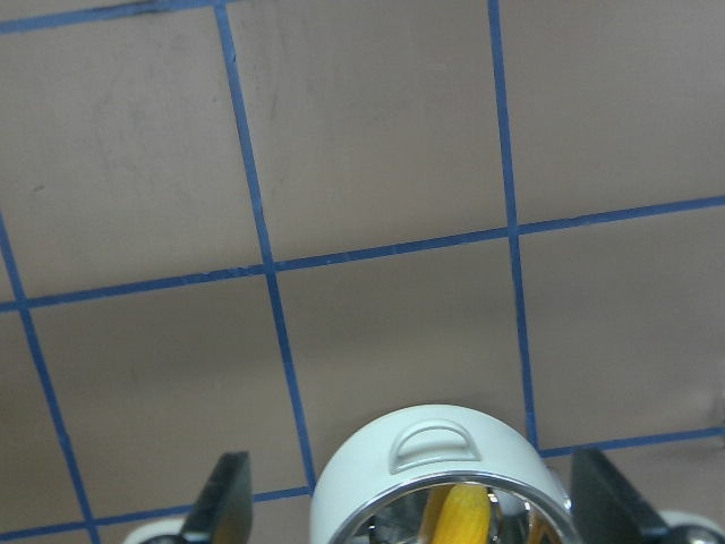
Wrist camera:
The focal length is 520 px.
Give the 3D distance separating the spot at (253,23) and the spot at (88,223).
From the spot at (253,23) to the spot at (88,223) it is 0.237 metres.
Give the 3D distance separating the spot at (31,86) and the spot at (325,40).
From the spot at (31,86) to the spot at (325,40) it is 0.263 metres.
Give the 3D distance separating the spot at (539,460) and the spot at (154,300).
From the spot at (539,460) to the spot at (154,300) it is 0.396 metres.
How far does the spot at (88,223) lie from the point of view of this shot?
The depth of the spot at (88,223) is 0.486 metres.
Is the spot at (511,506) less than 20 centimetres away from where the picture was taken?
No.
